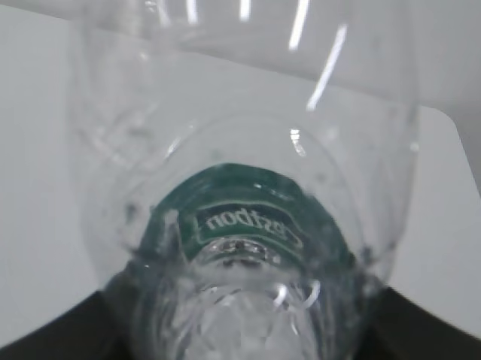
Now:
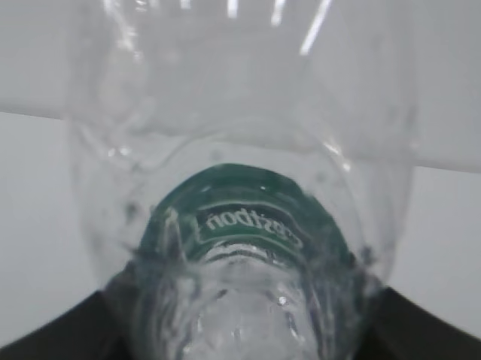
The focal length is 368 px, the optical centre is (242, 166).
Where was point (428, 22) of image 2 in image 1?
out of view
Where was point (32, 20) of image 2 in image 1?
out of view
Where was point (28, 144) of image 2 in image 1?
out of view
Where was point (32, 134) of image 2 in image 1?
out of view
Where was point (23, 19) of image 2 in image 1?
out of view
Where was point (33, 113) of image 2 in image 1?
out of view
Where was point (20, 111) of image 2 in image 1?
out of view
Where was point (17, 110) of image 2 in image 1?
out of view
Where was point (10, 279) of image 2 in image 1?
out of view
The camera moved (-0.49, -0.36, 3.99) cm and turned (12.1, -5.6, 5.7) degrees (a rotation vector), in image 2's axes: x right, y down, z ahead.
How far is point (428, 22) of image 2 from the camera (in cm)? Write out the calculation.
In image 1: out of view, so can't triangulate
Depth ~ 35.8 cm
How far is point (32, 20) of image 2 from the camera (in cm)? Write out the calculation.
In image 1: out of view, so can't triangulate
Depth ~ 41.4 cm
